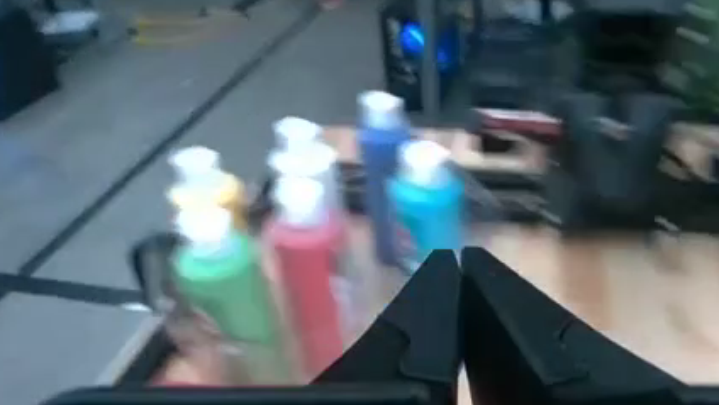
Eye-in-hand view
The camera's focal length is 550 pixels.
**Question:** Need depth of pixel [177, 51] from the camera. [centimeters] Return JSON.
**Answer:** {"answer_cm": 404.9}

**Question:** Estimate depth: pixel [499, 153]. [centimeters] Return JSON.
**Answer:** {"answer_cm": 66.4}

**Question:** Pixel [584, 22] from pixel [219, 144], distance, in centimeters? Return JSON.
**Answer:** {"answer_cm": 250.3}

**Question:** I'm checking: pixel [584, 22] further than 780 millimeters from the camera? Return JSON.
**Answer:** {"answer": false}

